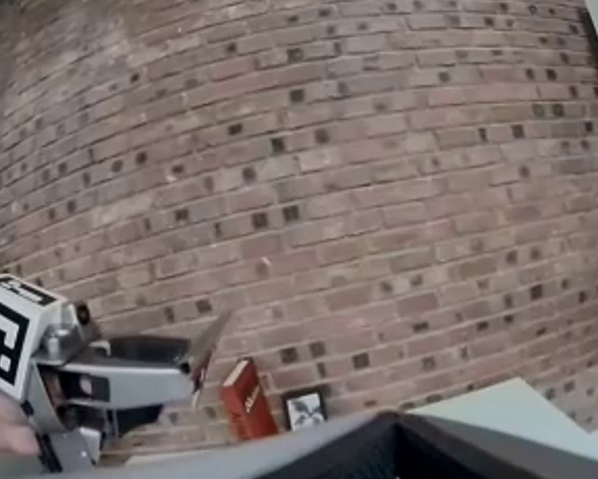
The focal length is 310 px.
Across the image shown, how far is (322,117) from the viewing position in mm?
778

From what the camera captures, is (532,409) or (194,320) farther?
(194,320)

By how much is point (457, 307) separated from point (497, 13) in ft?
2.917

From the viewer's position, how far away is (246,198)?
80.8 cm

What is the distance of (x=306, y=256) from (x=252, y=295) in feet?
0.554

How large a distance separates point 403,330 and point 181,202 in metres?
0.654

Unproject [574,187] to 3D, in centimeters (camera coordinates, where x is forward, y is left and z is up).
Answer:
(67.2, -77.3, 17.3)

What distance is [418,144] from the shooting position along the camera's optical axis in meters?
0.743

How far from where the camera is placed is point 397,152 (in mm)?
752

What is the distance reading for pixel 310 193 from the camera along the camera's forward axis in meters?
0.784

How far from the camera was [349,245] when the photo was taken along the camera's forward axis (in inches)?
30.40

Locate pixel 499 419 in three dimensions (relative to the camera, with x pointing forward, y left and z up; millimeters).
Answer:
(548, -433, -423)

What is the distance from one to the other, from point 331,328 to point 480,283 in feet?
1.357

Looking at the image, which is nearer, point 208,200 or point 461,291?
point 461,291

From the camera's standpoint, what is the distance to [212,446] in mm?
839

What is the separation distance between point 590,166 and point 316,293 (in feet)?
2.935

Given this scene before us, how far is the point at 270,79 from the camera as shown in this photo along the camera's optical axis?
0.796 m

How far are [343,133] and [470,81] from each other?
14.94 inches

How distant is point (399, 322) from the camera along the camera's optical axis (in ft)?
2.476

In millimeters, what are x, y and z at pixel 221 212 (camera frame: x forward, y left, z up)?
(817, 194, 67)
